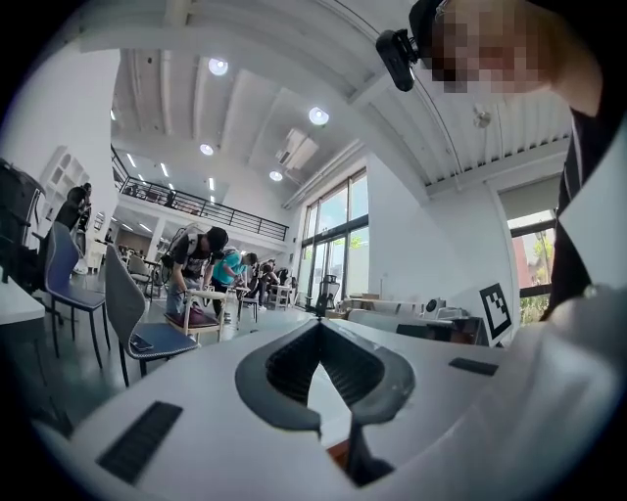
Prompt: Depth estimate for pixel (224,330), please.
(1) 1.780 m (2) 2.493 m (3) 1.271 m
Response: (1)

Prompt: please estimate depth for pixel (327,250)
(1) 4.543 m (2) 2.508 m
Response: (1)

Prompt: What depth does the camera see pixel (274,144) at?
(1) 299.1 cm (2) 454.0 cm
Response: (2)

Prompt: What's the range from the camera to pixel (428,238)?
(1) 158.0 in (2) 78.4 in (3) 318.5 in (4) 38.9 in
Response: (2)

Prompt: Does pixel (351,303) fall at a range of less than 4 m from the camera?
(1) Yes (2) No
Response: (1)

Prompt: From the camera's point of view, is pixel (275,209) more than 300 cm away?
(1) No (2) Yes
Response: (2)

